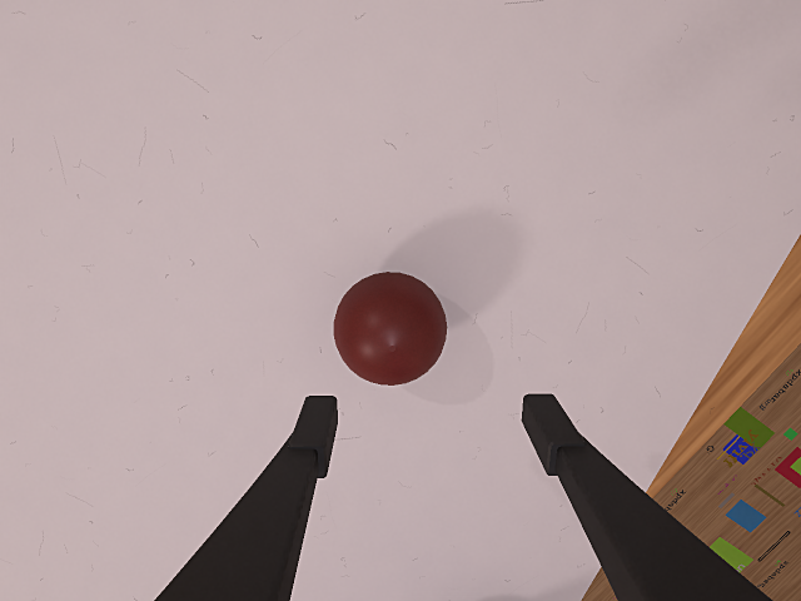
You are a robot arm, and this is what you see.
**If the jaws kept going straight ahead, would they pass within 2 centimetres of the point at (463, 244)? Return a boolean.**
false

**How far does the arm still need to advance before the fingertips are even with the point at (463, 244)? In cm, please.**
approximately 13.4 centimetres

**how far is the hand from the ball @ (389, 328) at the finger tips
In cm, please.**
approximately 7.8 centimetres

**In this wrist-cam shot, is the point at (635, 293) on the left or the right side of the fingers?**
right

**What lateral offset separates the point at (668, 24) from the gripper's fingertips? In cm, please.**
right by 12.6 centimetres

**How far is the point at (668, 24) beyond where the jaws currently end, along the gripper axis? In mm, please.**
approximately 141 millimetres

